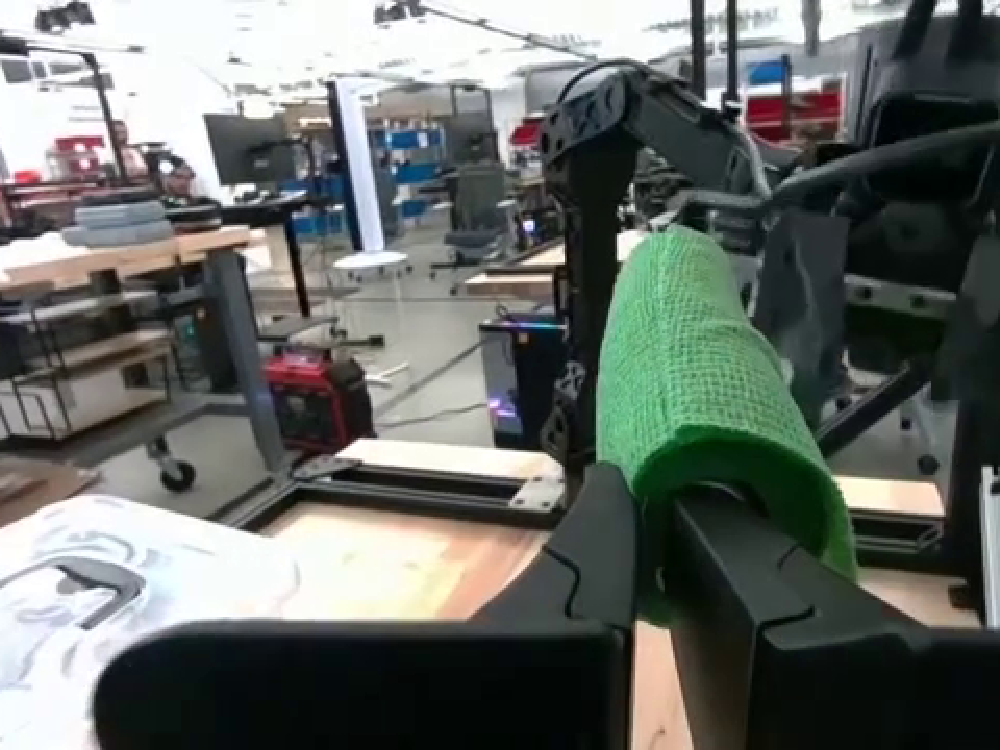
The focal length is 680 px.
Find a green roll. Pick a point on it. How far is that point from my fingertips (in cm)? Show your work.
Where the fingertips would meet: pixel (648, 498), depth ≈ 11.0 cm
Green roll: pixel (698, 419), depth ≈ 9.6 cm
Ahead = object depth − fingertip depth = 9.6 − 11.0 = -1.4 cm
Right of the fingertips ≈ 0.6 cm
Down from the fingertips ≈ -1.3 cm
Total distance = √(ahead² + right² + down²) = √((-1.4)² + 0.6² + (-1.3)²) = 2.0 cm
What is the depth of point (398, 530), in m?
0.750
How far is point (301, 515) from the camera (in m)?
0.798
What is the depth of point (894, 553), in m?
0.619
